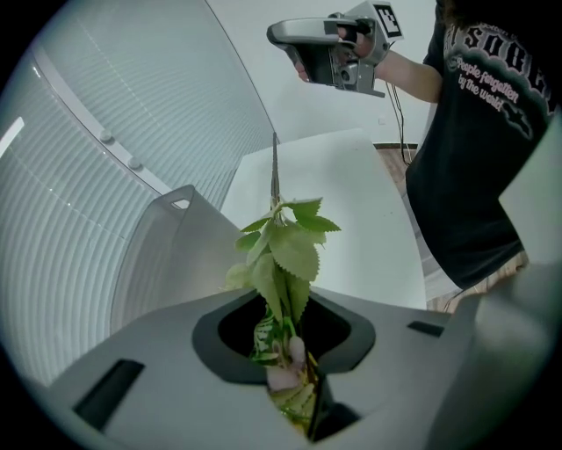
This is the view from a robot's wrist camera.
Which object, the point at (206, 147) or the point at (333, 106), has more distance to the camera? Answer in a sentence.

That's the point at (333, 106).

What's the length of the vector from the point at (244, 183) to the point at (234, 183), in cm? Tell me briefly.

Close to 6.1 centimeters.

camera distance: the point at (193, 170) less than the point at (234, 183)? Yes or no?

Yes

Tell me the distance from the viewpoint to the point at (244, 183). Give it in cm. Answer in a sentence.

The camera is 55.0 centimeters from the point at (244, 183).

Using depth, how far is the point at (392, 137) from the point at (206, 147), in cm? Tell me briefly.

181.2 centimeters or so.

